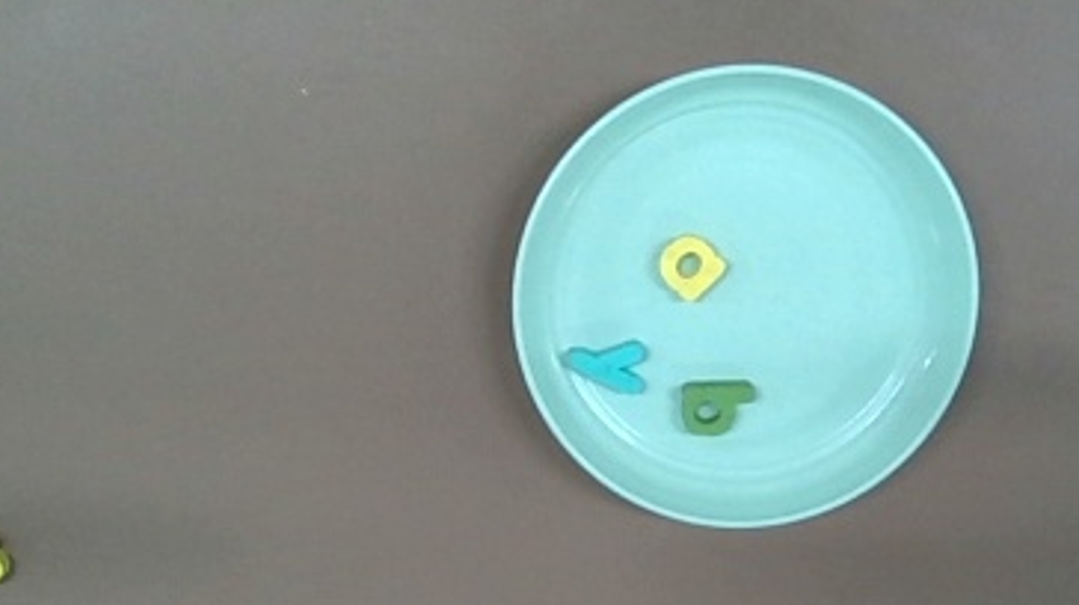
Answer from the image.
Width across the blue plate, please.
(1) 32.7 cm
(2) 19.6 cm
=> 2
What is the depth value of the blue plate?
(1) 50.5 cm
(2) 26.7 cm
=> 1
